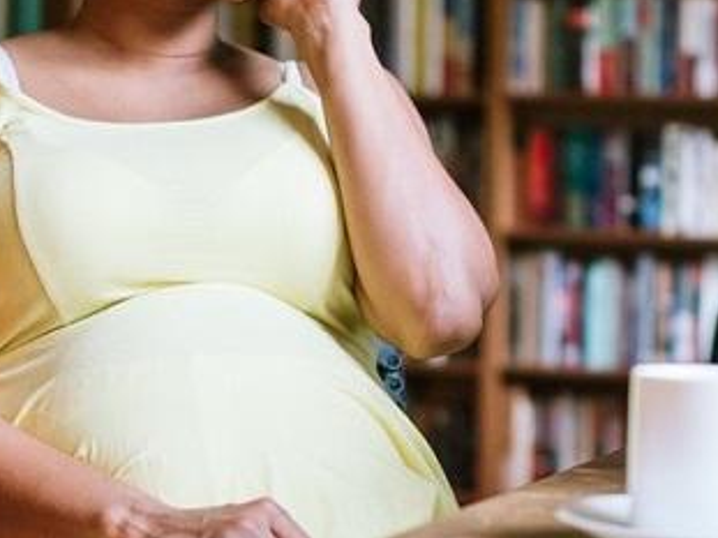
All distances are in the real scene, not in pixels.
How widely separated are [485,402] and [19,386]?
3351 mm

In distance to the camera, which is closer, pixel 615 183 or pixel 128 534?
pixel 128 534

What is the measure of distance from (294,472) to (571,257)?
3.53 metres

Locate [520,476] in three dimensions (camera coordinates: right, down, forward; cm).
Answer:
(37, 48, 492)

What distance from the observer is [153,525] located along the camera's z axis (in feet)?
4.61

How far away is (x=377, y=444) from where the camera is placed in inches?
63.3

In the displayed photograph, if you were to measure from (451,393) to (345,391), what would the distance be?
11.1 ft

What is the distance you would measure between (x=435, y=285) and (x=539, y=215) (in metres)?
3.25

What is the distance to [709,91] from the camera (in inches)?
189

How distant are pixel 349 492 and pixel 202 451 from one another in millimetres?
116

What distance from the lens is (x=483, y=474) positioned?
4.90 meters

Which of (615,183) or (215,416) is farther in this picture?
(615,183)

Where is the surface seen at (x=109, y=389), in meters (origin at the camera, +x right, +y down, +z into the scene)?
(-0.18, 0.09, 1.54)

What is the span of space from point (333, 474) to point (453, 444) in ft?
11.2

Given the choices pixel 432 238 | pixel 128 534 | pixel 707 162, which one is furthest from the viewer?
pixel 707 162

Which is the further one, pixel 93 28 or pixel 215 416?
pixel 93 28

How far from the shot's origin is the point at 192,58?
1.83 meters

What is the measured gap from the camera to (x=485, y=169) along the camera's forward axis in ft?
16.0

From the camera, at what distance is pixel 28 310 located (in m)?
1.64

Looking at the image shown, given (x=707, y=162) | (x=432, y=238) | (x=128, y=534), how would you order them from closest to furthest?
(x=128, y=534) < (x=432, y=238) < (x=707, y=162)

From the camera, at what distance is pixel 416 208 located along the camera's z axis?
1715 millimetres

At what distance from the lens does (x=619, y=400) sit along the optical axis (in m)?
4.91

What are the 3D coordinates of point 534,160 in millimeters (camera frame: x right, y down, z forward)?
(407, -253, 4927)
